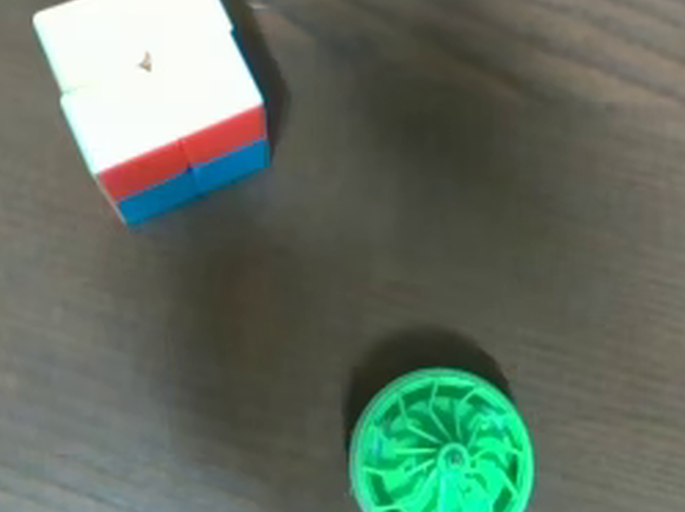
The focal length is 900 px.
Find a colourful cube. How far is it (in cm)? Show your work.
Position in the image: (160, 97)
Opposite edges: (69, 125), (239, 54)
Apparent size = √((239 - 69)² + (125 - 54)²) = 184 px
True size ≈ 4.9 cm
Depth = focal length · true size / apparent size = 900 · 4.9 / 184 = 24.0 cm
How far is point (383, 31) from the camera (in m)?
0.31
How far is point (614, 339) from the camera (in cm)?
28.7
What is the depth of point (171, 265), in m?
0.28
